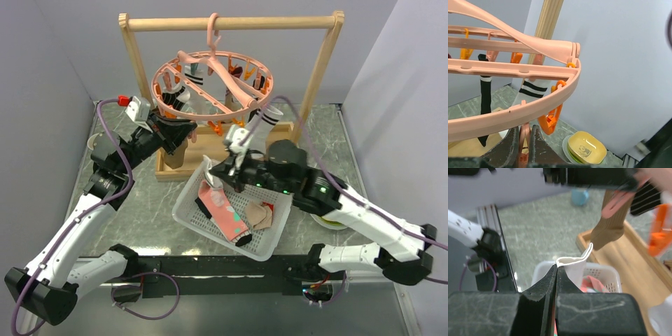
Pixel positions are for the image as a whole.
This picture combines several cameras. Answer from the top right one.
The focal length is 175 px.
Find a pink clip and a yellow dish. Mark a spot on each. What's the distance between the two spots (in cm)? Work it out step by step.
Pink clip: pixel (522, 133), depth ≈ 12.5 cm
Yellow dish: pixel (586, 147), depth ≈ 71.5 cm
Offset in the image plane ≈ 26.3 cm
Depth offset = 71.5 - 12.5 = 59.0 cm
Distance = √(offset in the image plane² + depth offset²) = √(26.3² + 59.0²) = 64.6 cm
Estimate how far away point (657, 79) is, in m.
0.630
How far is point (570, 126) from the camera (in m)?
0.859
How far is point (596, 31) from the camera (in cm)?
68.4
